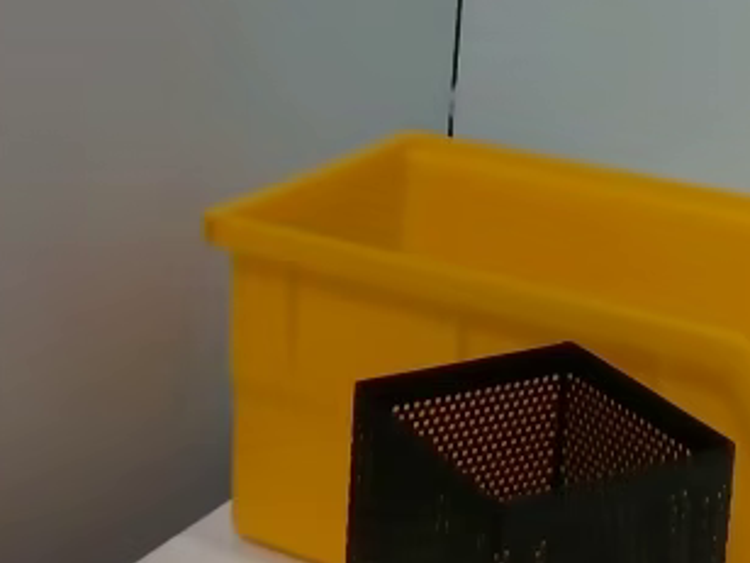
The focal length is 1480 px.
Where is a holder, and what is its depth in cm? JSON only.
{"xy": [534, 517], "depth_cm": 33.3}
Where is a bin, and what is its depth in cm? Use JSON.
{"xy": [595, 262], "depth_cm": 55.6}
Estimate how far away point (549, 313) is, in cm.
42.5
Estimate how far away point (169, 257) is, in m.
0.591
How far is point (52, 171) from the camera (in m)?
0.518
